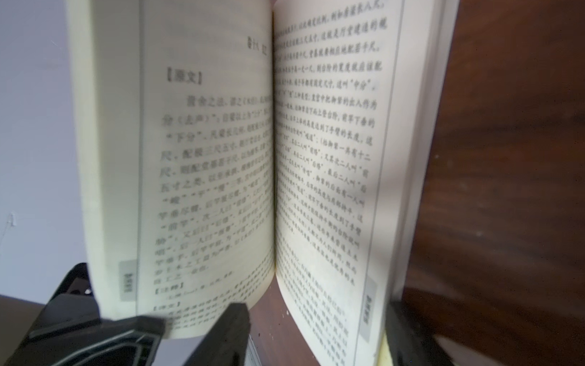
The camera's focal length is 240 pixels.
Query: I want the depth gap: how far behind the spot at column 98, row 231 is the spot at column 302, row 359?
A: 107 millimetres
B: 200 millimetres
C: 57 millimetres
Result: A
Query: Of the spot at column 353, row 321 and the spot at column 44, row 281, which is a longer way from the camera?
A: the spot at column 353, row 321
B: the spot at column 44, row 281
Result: B
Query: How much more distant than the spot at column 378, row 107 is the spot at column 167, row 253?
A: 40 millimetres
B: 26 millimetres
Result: A
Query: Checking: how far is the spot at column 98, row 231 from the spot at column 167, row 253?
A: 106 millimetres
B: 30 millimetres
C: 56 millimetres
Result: B
